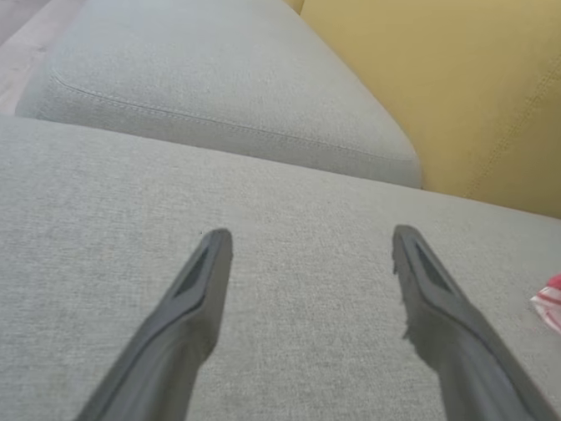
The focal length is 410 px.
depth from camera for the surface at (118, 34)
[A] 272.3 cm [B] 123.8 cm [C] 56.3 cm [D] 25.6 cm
[C]

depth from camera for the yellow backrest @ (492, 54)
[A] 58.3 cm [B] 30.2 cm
[A]

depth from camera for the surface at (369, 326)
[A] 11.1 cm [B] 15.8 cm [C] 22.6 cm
[C]

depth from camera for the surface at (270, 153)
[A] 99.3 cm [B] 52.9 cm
[B]

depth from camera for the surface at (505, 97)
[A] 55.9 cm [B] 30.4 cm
[A]

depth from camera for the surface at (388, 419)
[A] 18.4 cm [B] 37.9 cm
[A]

